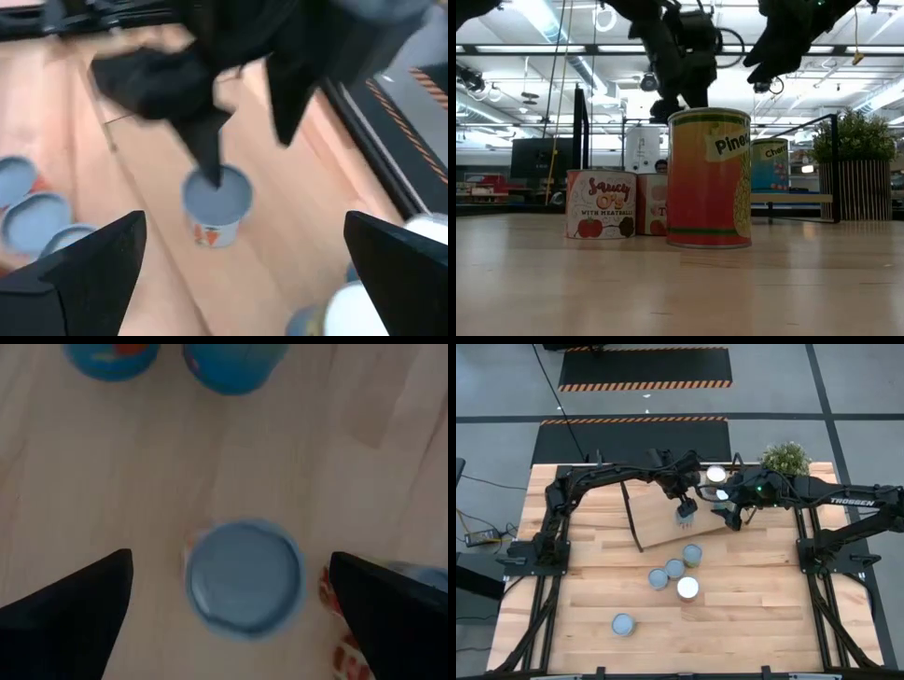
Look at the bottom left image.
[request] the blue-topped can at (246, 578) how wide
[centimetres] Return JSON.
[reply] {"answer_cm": 6}
